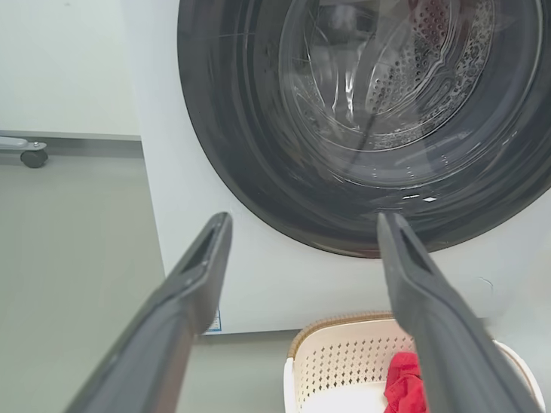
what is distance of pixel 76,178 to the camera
roughly 42 inches
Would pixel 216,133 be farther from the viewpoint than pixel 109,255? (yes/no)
no
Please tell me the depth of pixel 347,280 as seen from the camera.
roughly 22 inches
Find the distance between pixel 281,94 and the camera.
roughly 16 inches
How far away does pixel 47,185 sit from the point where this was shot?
roughly 40 inches
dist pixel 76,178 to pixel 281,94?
roughly 34 inches
